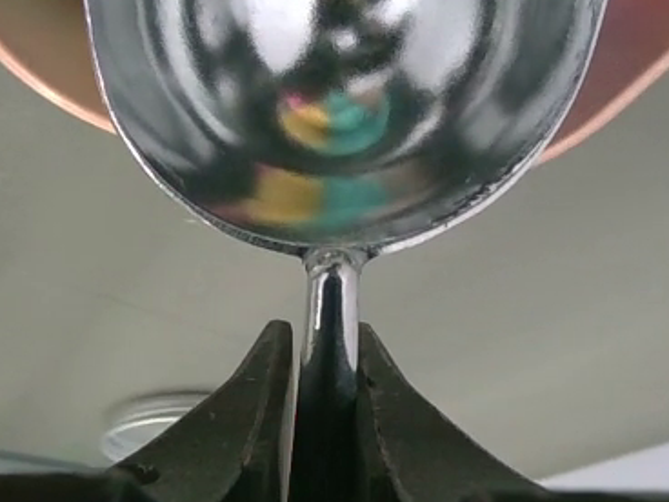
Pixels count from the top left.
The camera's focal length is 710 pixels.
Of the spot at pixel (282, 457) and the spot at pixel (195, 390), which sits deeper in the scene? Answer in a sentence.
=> Comparing the spot at pixel (195, 390) and the spot at pixel (282, 457), the more distant object is the spot at pixel (195, 390).
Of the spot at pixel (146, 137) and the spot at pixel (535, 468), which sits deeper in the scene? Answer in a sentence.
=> Comparing the spot at pixel (535, 468) and the spot at pixel (146, 137), the more distant object is the spot at pixel (535, 468).
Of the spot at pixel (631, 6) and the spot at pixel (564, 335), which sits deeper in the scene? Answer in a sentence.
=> Comparing the spot at pixel (564, 335) and the spot at pixel (631, 6), the more distant object is the spot at pixel (564, 335).
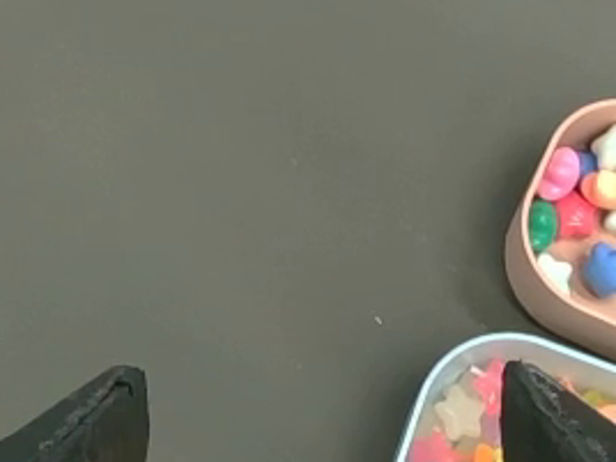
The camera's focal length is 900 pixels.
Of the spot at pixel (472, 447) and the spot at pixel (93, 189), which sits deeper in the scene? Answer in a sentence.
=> Comparing the spot at pixel (93, 189) and the spot at pixel (472, 447), the more distant object is the spot at pixel (93, 189).
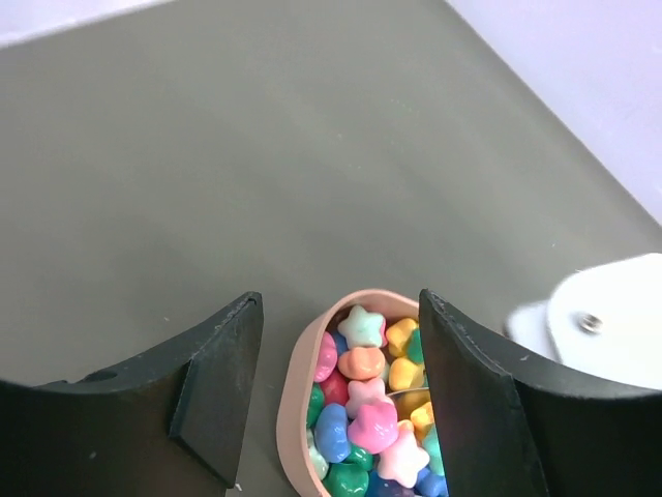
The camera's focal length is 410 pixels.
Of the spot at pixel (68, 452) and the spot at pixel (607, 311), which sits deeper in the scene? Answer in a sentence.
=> Comparing the spot at pixel (607, 311) and the spot at pixel (68, 452), the more distant object is the spot at pixel (607, 311).
